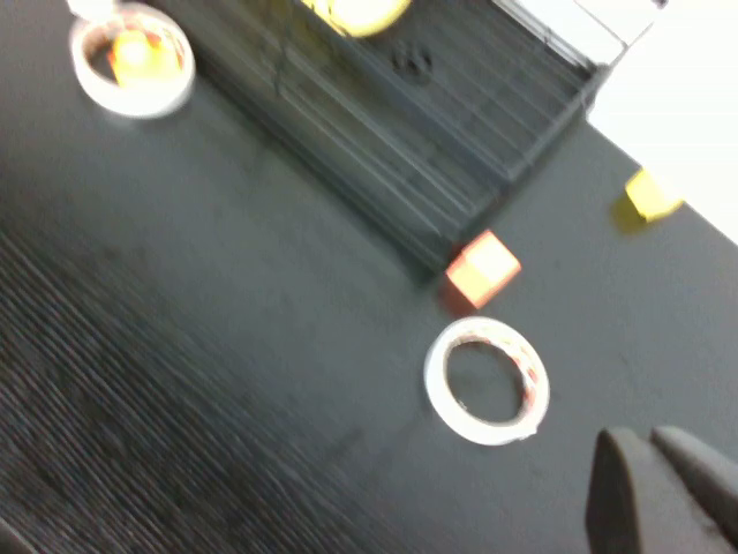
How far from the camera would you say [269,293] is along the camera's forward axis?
21.08 inches

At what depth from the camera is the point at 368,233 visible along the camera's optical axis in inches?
23.08

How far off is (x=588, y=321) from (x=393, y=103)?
0.262 meters

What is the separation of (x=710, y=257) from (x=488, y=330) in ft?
0.921

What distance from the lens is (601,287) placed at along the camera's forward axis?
2.086 ft

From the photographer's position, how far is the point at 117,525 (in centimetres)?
43.6

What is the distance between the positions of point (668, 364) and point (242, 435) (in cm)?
37.8

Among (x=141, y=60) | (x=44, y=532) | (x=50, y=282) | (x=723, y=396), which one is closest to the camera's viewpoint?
(x=44, y=532)

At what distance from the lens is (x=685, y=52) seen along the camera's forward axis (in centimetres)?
65.4

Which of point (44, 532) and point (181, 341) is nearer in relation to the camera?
point (44, 532)

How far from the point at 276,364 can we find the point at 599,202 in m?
0.364

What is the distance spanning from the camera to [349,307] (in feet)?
1.807

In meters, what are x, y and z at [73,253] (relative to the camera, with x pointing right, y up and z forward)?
(-0.210, 0.028, 0.504)

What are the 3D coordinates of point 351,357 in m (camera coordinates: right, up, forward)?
(-0.012, -0.049, 0.533)

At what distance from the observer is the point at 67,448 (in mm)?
447

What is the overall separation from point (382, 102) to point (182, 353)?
0.296 metres

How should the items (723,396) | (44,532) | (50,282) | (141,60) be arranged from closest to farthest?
(44,532) → (50,282) → (141,60) → (723,396)

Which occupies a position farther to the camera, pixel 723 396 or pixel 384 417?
pixel 723 396

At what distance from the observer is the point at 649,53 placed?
2.209 feet

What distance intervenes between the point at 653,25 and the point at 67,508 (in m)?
0.630

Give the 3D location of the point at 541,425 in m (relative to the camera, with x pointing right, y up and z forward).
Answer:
(0.138, -0.105, 0.556)

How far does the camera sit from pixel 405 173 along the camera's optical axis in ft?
1.991
